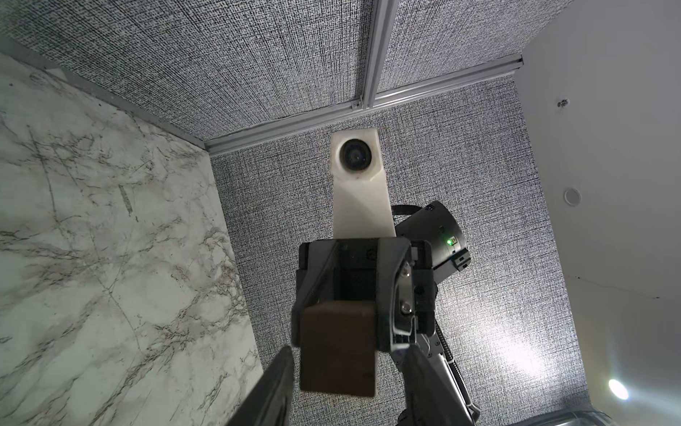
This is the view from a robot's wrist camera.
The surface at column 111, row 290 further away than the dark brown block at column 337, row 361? yes
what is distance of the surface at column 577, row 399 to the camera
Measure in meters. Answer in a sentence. The camera sees the surface at column 577, row 399 at a depth of 0.711 m.
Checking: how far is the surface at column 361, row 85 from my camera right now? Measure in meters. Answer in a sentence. Looking through the camera, the surface at column 361, row 85 is about 0.643 m away.
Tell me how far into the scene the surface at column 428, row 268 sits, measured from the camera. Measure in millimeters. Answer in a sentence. The estimated depth of the surface at column 428, row 268 from the camera is 170 mm.
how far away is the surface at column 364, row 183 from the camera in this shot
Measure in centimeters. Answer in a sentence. The surface at column 364, row 183 has a depth from the camera of 17.4 cm.
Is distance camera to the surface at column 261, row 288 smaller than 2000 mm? yes
